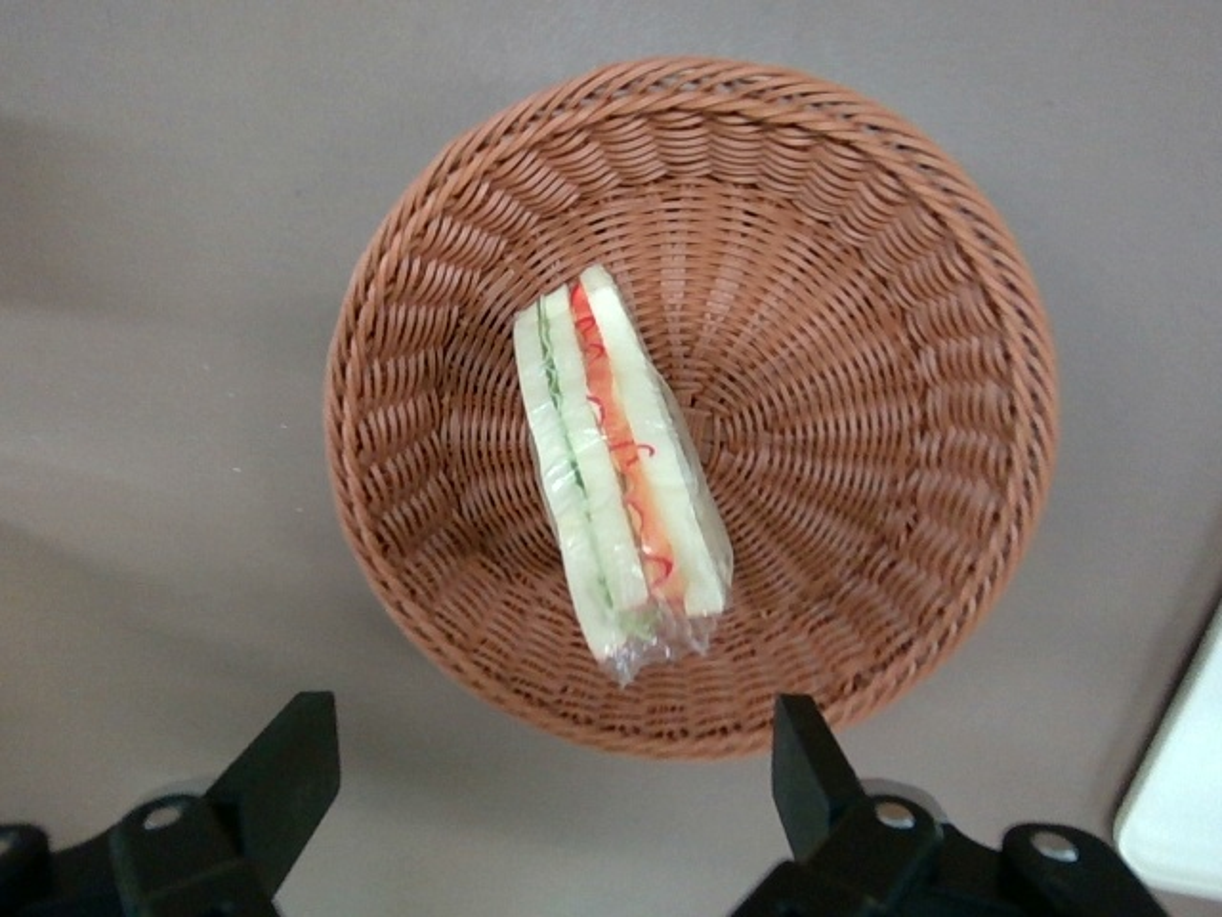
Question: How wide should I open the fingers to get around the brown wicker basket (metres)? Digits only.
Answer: 0.287

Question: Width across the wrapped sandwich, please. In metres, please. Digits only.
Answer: 0.056

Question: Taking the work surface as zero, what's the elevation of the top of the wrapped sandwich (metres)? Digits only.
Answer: 0.131

